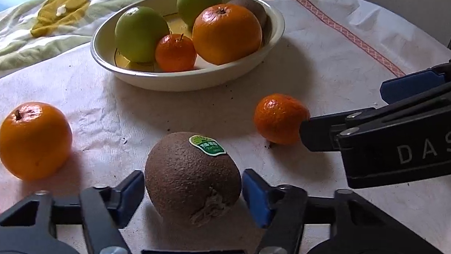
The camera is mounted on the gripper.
To drag a selection box from the center of the kiwi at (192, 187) to the center of the large orange at (35, 138) in top-origin pixel coordinates, would the y displacement be positive or negative?
Answer: Negative
Suppose the large orange at (35, 138) gets packed so it sits right over the kiwi. In the photo, does the large orange at (35, 138) move right or left?
Answer: Right
If the image were cropped to keep only x < width / 2, would the large orange at (35, 138) be cut out?
Answer: No
If a gradient fades the image to black at its top edge, which of the kiwi or the large orange at (35, 138) would be dimmed more?
Answer: The large orange
